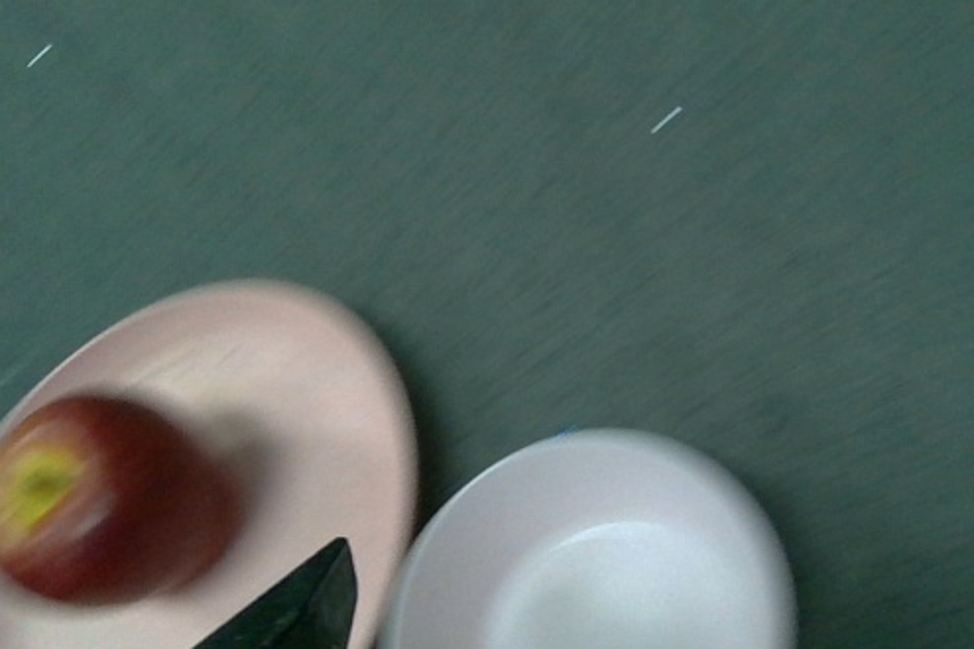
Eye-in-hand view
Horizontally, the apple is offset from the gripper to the left.
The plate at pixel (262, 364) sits 306 millimeters from the gripper's fingertips.
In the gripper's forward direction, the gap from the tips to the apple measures 132 millimeters.
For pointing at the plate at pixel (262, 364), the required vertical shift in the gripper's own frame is down.
